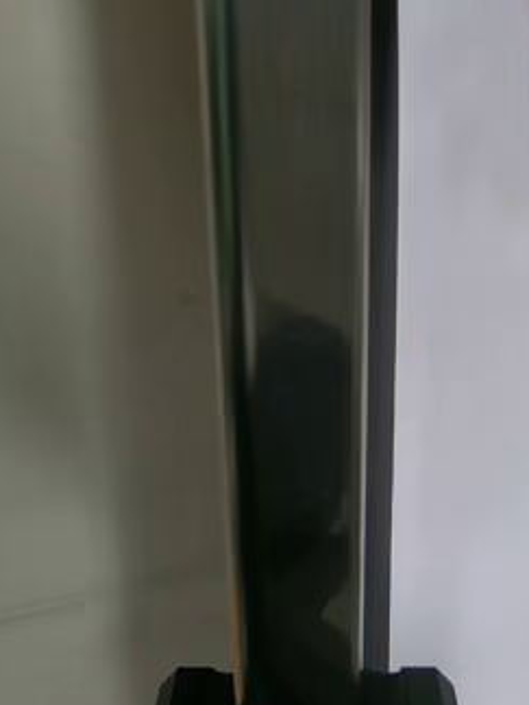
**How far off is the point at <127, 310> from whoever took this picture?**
4.4in

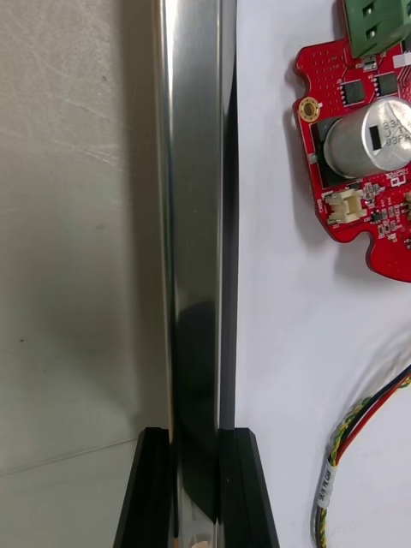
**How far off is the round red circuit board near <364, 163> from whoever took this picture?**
3.6in

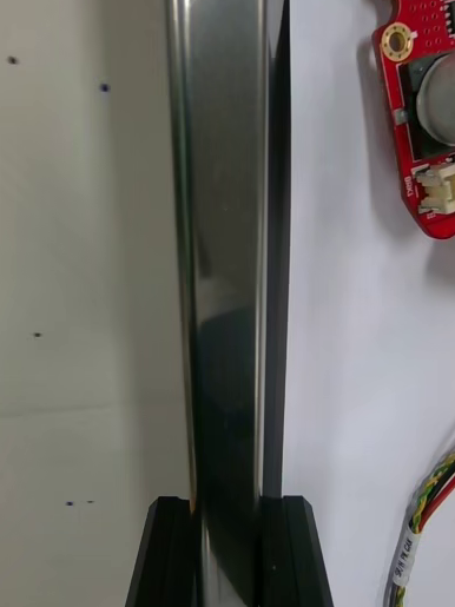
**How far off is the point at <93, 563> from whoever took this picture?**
6.3in

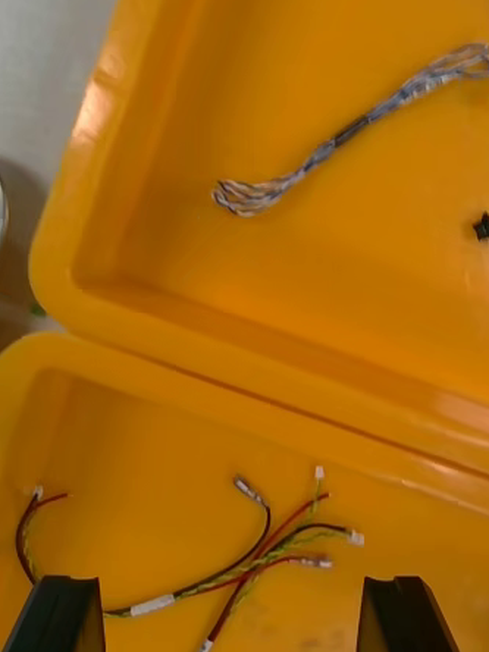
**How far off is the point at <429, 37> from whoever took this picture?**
10.7in

